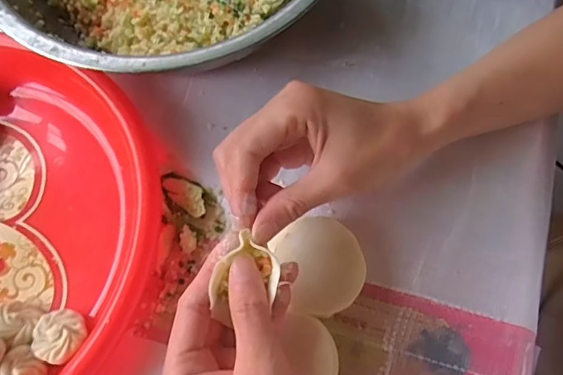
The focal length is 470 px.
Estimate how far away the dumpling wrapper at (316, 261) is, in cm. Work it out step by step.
Edge pixels: (303, 216), (339, 313)
Real size ~ 6.7 cm
Size in pixels = sqrt((339 - 303)**2 + (313 - 216)**2) = 103 px
Distance from the camera = focal length * real size / size in pixels = 470 * 6.7 / 103 = 30.6 cm
